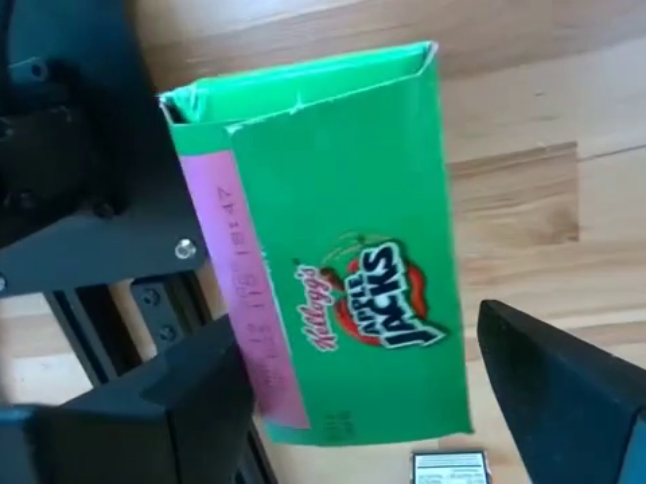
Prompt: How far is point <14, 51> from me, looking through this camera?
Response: 17.0 cm

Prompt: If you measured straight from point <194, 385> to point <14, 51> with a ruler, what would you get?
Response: 17.2 cm

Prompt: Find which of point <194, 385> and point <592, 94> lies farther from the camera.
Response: Point <592, 94>

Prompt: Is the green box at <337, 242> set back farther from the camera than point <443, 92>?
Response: No

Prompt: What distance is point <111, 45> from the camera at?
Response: 16.5 cm

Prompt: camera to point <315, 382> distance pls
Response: 7.8 cm

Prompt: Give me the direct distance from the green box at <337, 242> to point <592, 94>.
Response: 14.9 cm

